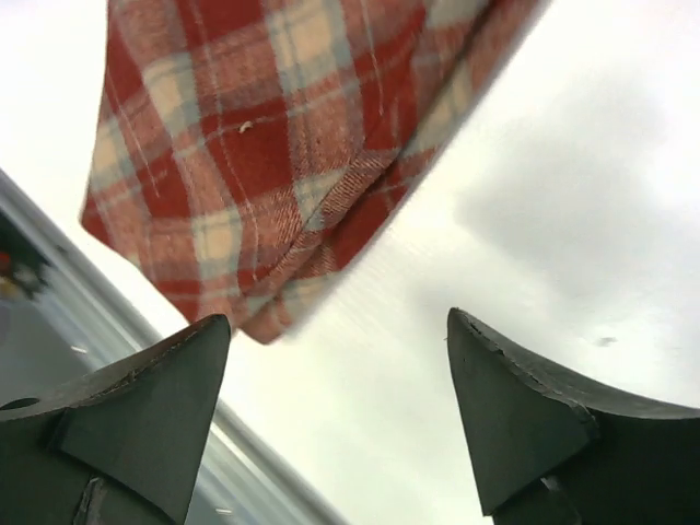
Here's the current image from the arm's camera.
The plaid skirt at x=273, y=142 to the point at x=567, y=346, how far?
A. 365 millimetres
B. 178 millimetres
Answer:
B
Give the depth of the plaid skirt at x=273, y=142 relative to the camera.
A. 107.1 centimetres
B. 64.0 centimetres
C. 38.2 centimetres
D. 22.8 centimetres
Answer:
D
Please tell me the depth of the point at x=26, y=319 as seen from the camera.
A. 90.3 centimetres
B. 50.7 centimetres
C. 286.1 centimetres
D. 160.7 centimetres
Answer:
B
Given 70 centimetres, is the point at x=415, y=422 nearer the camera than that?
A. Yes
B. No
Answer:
A
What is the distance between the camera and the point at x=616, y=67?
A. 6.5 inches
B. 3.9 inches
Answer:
A
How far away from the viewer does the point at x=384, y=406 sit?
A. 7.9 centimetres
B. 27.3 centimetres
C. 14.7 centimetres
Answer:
B
